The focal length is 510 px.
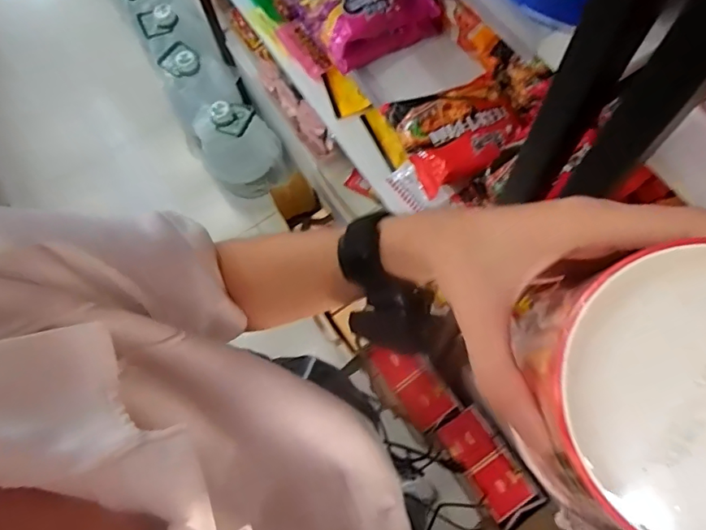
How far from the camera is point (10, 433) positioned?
0.673ft

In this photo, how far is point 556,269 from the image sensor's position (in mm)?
223

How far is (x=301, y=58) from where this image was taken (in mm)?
1174

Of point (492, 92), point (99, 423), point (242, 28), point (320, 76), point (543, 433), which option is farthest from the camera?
point (242, 28)

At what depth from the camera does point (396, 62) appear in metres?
0.749

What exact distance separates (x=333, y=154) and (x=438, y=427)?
74.2 cm

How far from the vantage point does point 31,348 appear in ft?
0.744

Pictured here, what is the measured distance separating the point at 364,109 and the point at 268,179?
72.6cm

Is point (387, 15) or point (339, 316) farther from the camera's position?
point (339, 316)

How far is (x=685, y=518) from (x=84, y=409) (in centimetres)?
23.1

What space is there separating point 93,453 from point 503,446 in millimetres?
1211

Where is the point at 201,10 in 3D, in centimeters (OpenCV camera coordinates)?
(-53.9, -90.8, 180.9)

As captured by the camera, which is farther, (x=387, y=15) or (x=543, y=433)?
(x=387, y=15)

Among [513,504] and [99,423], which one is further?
[513,504]

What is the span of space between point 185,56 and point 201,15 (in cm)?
28.9

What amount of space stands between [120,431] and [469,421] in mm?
1199

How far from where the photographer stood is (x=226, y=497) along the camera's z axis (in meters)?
0.279

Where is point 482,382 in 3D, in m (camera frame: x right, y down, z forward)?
(0.056, 0.050, 0.221)

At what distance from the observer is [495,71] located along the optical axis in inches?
27.06

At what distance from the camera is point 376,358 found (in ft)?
4.389

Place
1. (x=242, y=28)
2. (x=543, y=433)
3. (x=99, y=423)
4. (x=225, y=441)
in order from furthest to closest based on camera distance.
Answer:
(x=242, y=28), (x=225, y=441), (x=99, y=423), (x=543, y=433)

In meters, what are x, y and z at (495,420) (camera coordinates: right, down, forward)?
(0.354, 0.387, 1.287)

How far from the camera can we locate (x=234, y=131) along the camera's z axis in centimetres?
152.6
